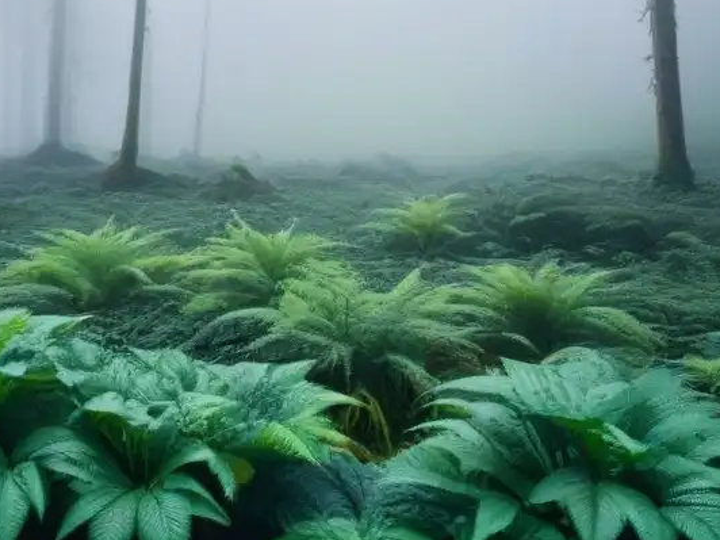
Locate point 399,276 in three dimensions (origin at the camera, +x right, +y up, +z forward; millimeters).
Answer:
(347, -28, 5653)

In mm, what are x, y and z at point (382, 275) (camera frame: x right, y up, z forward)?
(190, -17, 5679)

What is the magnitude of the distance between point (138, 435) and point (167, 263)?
3055 mm

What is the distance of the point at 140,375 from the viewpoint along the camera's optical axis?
2444 millimetres

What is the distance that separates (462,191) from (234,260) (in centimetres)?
783

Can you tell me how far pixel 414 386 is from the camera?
334 centimetres

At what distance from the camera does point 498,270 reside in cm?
453

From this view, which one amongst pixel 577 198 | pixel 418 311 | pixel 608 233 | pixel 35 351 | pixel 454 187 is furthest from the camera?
pixel 454 187

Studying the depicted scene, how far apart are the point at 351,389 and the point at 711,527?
1.82 metres

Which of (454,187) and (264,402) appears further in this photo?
(454,187)

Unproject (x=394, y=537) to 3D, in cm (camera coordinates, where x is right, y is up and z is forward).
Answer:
(10, -79, 201)

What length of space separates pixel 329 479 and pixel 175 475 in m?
0.60

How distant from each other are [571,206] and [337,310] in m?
4.89

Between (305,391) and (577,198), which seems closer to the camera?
(305,391)

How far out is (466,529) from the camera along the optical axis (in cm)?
205

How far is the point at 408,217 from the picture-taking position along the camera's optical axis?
277 inches

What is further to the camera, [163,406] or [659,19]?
[659,19]

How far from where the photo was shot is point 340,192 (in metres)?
13.5

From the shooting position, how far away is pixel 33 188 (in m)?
12.6

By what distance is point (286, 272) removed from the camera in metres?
4.79

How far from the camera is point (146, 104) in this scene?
3424 centimetres

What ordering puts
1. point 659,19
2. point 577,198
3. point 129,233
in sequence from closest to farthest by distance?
point 129,233, point 577,198, point 659,19

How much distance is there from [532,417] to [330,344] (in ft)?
4.60
